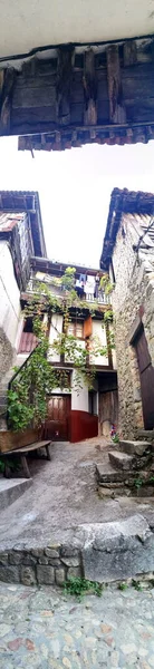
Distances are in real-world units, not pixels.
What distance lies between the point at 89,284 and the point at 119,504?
1107cm

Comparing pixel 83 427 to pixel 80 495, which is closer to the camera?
pixel 80 495

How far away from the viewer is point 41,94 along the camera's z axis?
1906 millimetres

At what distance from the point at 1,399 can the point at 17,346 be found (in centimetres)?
524

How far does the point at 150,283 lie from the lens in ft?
13.4

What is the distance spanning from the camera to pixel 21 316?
9.70 m

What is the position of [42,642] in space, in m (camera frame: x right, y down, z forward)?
(-0.21, 1.86, 1.41)

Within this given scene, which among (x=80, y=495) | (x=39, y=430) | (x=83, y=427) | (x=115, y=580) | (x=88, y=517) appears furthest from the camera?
(x=83, y=427)

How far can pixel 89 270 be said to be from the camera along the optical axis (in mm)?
12703

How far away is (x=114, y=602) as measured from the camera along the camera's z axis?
1703 millimetres

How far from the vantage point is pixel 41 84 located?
75.9 inches

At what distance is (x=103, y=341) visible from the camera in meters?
12.0

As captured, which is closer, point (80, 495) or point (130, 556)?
point (130, 556)

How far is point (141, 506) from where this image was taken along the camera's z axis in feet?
8.37

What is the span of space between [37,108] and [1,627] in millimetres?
3735

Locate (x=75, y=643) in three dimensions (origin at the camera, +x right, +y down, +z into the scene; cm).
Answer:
(-1, 187, 140)

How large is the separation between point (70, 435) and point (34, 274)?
797 centimetres

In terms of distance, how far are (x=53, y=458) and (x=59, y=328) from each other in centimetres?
671

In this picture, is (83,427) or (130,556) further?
(83,427)

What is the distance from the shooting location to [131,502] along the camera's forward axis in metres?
2.71

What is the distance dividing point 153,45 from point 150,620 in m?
4.13

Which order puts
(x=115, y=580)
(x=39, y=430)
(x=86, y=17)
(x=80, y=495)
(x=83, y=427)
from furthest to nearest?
(x=83, y=427), (x=39, y=430), (x=80, y=495), (x=115, y=580), (x=86, y=17)

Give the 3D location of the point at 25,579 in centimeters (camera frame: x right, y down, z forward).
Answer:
(-43, 202, 192)
